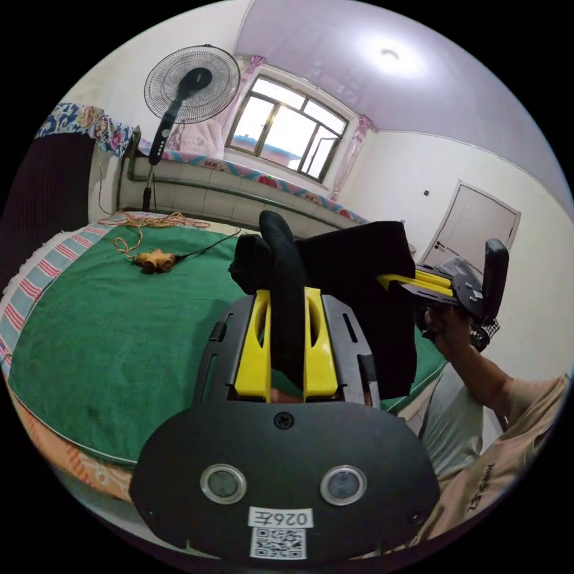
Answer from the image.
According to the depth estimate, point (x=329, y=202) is 1.46 metres from the camera.
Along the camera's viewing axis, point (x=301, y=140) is 2.77 metres out.
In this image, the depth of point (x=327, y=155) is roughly 3.15 metres.
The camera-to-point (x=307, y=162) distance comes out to 3.17 metres.
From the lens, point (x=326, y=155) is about 3.14 metres away.
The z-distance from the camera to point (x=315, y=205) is 1.46 metres.
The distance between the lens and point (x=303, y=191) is 1.32 metres.
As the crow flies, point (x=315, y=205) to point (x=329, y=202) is 0.15 metres.
